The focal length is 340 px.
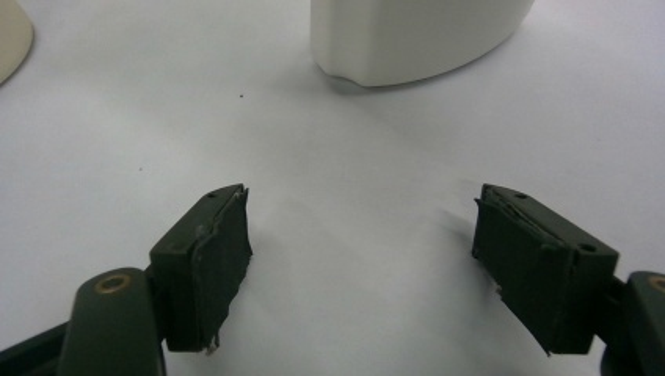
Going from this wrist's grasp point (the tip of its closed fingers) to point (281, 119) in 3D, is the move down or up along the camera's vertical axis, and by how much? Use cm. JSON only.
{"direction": "up", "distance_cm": 3.2}

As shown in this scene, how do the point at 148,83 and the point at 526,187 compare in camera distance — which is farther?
the point at 148,83

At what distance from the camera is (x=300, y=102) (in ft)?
0.441

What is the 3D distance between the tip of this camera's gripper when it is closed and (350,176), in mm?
13

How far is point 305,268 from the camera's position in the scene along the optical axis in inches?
4.10

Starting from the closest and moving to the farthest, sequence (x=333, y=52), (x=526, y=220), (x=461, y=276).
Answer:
(x=526, y=220) → (x=461, y=276) → (x=333, y=52)

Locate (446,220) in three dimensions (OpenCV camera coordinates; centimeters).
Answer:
(3.7, 1.1, 11.1)

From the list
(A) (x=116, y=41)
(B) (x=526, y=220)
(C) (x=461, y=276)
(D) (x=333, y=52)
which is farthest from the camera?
(A) (x=116, y=41)

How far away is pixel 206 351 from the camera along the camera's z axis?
9.4 centimetres

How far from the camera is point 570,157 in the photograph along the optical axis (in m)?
0.121

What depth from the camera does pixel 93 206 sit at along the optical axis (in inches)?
4.52

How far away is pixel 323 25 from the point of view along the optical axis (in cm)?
12.6

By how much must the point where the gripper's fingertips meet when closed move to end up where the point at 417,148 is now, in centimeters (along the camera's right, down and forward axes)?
(2.2, -2.1, 1.2)

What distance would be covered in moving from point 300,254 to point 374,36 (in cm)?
7.9

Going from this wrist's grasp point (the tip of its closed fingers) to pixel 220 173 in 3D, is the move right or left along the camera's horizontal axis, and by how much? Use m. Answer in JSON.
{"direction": "left", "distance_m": 0.048}

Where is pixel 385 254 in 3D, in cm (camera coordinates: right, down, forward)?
(1.6, 2.1, 10.6)

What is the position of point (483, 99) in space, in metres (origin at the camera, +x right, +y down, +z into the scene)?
(0.060, -0.035, 0.134)

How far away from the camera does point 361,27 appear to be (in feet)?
0.386

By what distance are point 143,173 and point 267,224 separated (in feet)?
0.164

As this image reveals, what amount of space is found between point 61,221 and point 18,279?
0.066ft

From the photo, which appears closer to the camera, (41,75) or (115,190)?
(115,190)

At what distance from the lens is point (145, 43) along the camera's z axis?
0.498 ft

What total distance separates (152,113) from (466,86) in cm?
12.5

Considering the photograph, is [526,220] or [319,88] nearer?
[526,220]

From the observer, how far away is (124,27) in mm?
157

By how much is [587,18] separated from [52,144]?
0.762ft

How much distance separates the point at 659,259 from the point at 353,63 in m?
0.118
